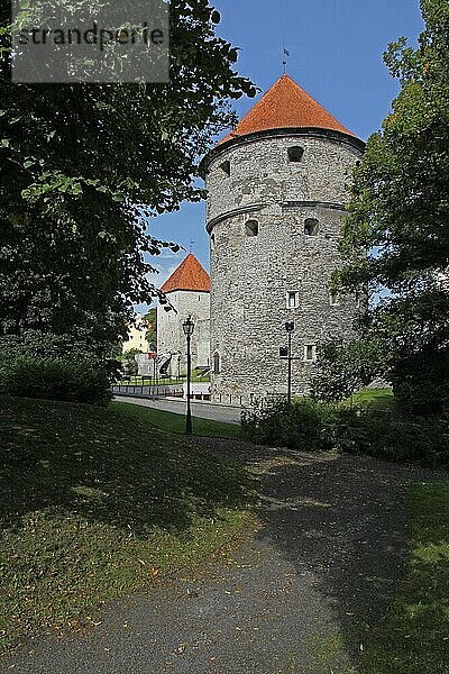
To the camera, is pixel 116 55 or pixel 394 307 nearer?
pixel 116 55

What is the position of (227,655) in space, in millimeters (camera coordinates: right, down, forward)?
(21, 2341, 4336)

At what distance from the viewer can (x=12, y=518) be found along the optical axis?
600 cm

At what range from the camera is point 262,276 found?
32.8m

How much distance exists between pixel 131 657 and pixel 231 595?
4.55 ft

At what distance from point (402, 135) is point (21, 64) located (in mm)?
11363

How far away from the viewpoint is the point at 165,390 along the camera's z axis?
43531 millimetres

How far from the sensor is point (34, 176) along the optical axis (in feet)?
19.1

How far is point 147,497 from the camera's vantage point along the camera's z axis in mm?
7598

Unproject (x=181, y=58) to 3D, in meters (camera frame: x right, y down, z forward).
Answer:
(-0.43, -2.76, 5.85)

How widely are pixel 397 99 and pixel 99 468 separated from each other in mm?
12227

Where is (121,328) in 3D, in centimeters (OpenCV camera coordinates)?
(-314, -26, 1800)

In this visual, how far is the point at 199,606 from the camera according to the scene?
5184 mm

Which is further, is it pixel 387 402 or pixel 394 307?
pixel 387 402

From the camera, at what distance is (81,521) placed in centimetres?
630

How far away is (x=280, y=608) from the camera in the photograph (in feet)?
17.0

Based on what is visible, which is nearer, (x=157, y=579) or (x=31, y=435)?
(x=157, y=579)

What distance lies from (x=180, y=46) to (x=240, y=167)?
90.8 feet

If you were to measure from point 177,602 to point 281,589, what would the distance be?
3.36 feet

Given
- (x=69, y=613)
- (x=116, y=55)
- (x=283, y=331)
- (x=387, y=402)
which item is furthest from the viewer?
(x=283, y=331)

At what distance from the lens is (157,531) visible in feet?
21.8

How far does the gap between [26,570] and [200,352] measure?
60.0m

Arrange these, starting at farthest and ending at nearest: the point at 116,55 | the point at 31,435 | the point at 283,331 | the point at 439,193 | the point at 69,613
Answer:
the point at 283,331, the point at 439,193, the point at 31,435, the point at 116,55, the point at 69,613
